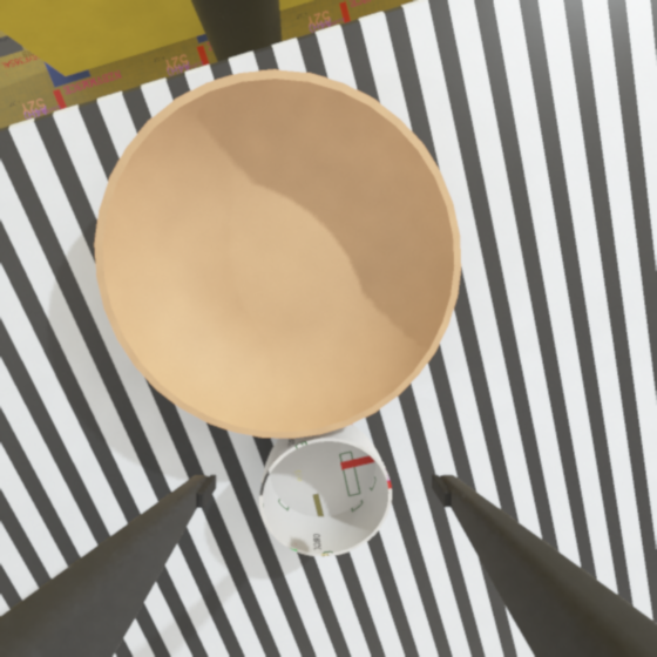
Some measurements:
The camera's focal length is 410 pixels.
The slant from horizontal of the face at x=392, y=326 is 41 deg.
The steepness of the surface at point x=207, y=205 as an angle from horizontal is 25 deg.
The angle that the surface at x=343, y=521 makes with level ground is 83 deg.
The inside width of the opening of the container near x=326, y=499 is 5.9 centimeters.
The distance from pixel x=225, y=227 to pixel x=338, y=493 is 14.8 centimeters.
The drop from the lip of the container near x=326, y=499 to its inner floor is 2.5 centimeters.
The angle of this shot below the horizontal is 77 deg.
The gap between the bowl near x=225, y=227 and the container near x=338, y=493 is 0.5 centimeters.
